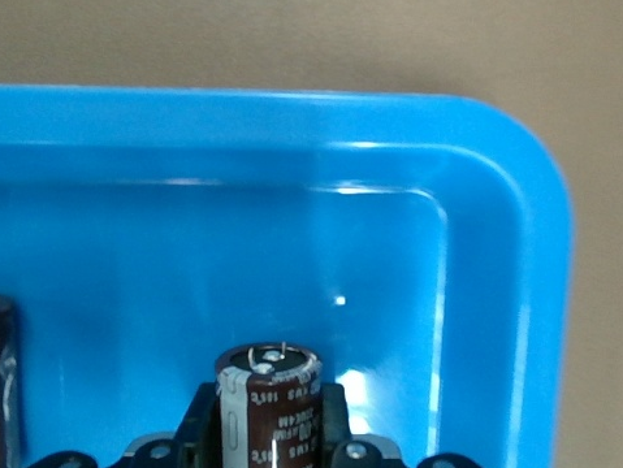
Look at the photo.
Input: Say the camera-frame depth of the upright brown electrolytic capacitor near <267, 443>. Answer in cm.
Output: ~12.9 cm
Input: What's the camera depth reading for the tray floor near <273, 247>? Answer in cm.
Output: ~15.7 cm
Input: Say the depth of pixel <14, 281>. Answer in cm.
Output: ~15.3 cm
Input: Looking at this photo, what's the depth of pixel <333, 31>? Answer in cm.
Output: ~15.3 cm
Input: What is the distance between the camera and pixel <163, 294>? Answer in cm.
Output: ~15.7 cm
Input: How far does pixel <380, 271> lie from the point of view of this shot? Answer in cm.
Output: ~16.1 cm
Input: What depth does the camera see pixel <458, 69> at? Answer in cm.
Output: ~15.7 cm
